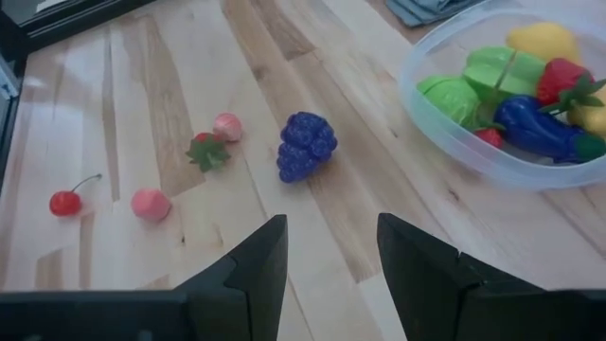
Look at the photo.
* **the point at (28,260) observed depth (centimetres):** 29.5
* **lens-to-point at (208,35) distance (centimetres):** 43.4
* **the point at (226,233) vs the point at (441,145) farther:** point at (226,233)
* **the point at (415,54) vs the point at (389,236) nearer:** point at (389,236)
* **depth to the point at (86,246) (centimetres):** 29.0
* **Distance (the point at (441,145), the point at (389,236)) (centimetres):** 15.9
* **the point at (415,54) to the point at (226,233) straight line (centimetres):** 23.3
